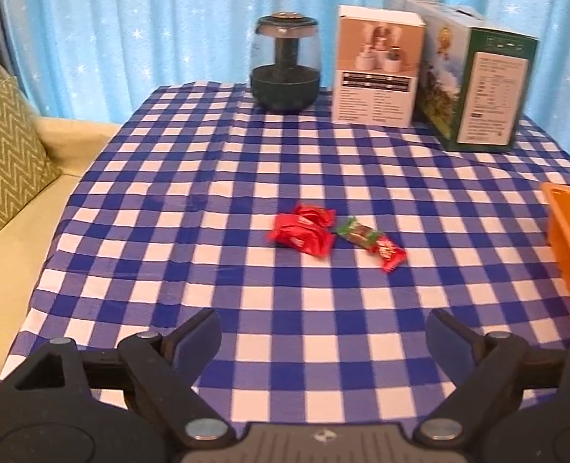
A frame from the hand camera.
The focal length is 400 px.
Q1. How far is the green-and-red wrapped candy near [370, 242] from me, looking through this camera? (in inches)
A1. 16.2 in

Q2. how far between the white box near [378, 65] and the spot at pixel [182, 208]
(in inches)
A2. 14.6 in

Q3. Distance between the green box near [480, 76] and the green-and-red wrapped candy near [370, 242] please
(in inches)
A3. 12.4 in

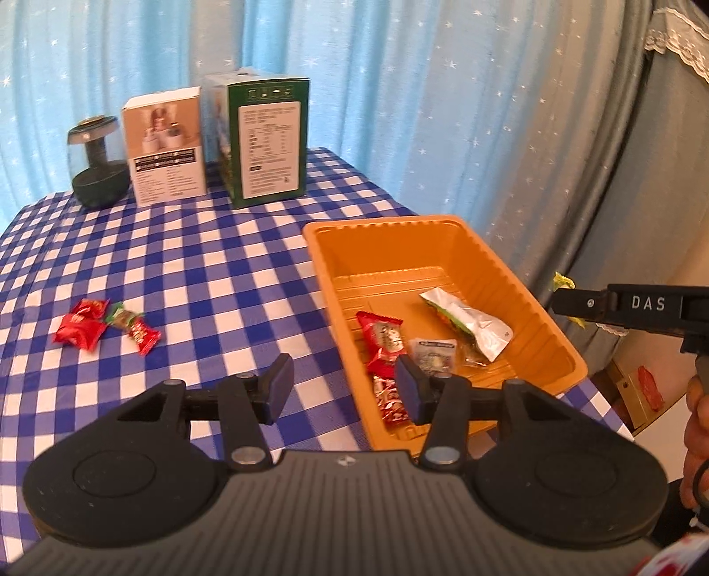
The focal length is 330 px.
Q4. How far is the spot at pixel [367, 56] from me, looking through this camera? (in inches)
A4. 27.7 in

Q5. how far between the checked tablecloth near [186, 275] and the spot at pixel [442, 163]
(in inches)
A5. 30.0 in

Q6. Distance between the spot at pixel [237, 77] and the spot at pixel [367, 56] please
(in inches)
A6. 16.9 in

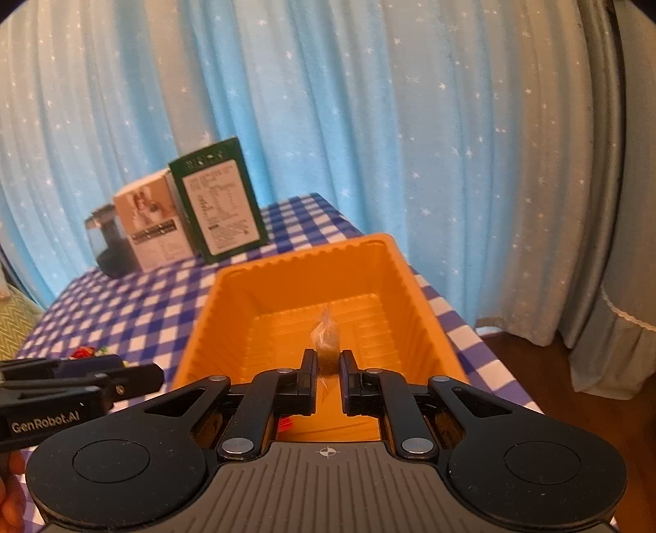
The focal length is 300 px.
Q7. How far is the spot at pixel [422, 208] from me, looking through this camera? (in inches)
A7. 32.6 in

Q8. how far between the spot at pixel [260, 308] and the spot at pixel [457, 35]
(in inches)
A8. 32.2 in

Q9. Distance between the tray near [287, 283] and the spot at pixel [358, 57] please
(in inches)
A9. 24.8 in

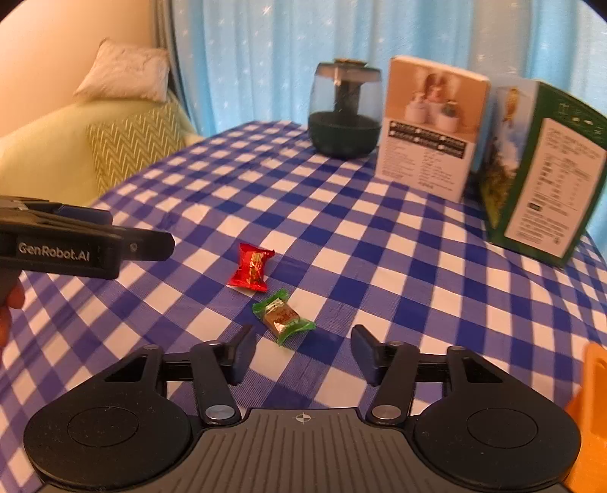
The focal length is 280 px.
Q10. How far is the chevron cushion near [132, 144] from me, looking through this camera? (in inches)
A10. 35.3 in

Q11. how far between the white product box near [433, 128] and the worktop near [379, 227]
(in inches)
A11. 6.4 in

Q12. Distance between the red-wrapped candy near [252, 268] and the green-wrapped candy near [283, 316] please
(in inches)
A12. 2.2 in

